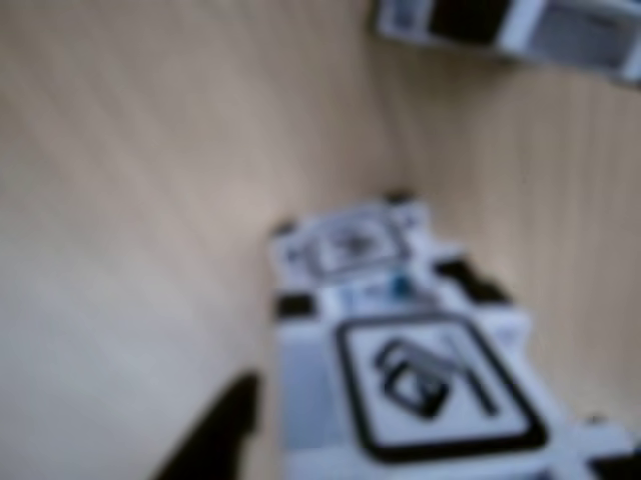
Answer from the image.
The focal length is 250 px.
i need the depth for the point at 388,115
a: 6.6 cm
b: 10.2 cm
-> b
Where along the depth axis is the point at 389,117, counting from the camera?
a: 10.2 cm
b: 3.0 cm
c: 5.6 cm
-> a
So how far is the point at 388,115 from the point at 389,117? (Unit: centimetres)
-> 0.1 cm.
